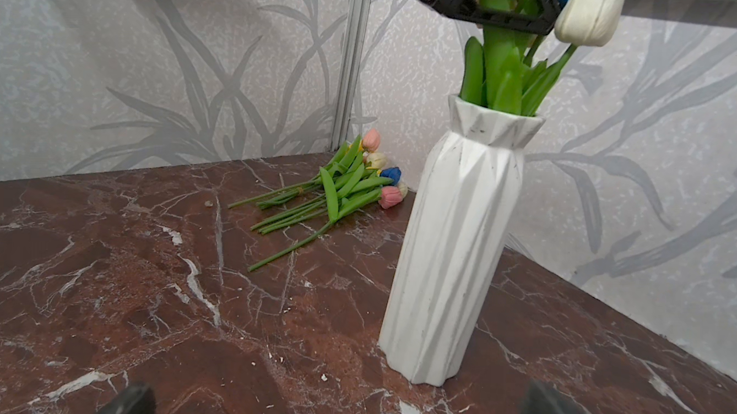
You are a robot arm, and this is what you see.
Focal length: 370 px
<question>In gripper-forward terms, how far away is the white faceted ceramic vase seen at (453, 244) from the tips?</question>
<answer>181 millimetres</answer>
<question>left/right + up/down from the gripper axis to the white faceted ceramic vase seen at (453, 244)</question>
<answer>97 millimetres to the right / 82 millimetres down</answer>
